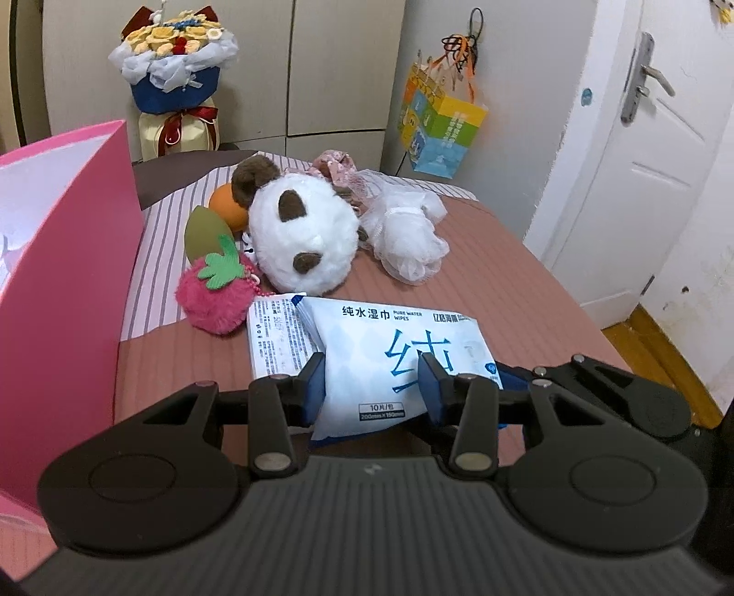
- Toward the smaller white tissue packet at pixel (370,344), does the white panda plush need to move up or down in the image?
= down
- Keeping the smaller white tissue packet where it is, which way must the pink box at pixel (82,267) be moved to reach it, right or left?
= right
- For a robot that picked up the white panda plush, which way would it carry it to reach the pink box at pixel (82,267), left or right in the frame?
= left
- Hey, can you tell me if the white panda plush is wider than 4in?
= no
